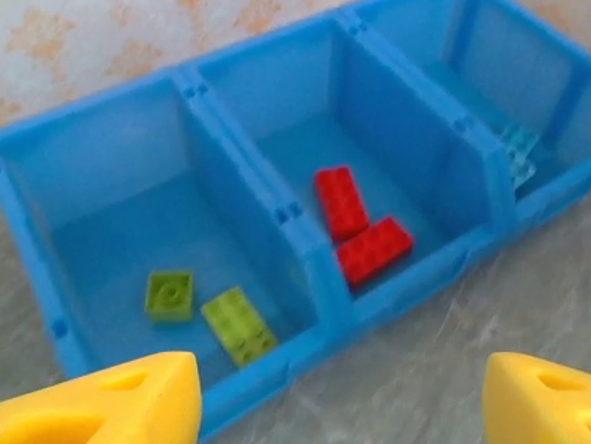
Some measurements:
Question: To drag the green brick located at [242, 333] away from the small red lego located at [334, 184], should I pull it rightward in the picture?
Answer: No.

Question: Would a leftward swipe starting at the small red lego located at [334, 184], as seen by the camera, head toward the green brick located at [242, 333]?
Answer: Yes.

